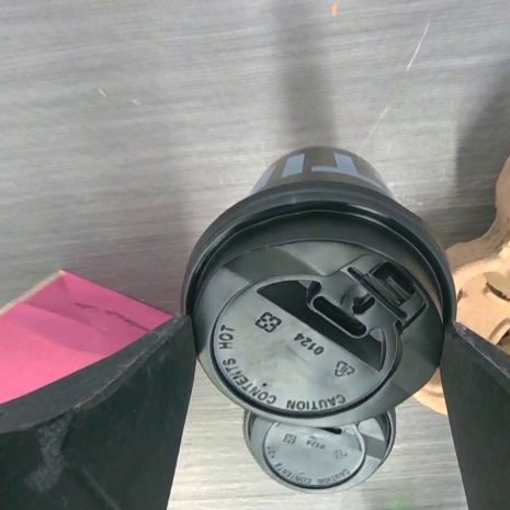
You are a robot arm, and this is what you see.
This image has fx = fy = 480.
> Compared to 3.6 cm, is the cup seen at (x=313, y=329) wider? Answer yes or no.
Yes
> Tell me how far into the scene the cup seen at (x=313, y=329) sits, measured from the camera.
141 mm
